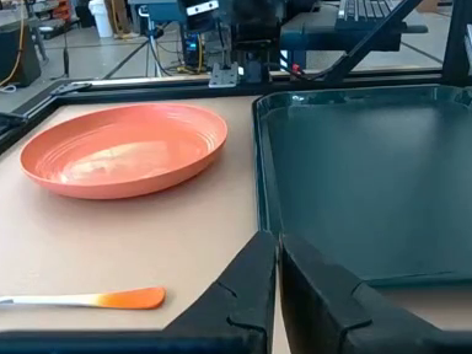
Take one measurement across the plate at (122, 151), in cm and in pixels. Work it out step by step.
Real size ≈ 23.7 cm
Edge pixels: (22, 165), (225, 138)
Size in the image = √((225 − 22)² + (165 − 138)²) = 205 px
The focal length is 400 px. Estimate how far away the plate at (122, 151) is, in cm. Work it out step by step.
Distance = focal length × real size / size in the image = 400 × 23.7 / 205 = 46.2 cm
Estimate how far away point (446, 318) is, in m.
0.27
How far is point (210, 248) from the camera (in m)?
0.34
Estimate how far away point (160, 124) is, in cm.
57.7
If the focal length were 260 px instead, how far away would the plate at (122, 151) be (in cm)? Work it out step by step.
Distance = focal length × real size / size in the image = 260 × 23.7 / 205 = 30.1 cm
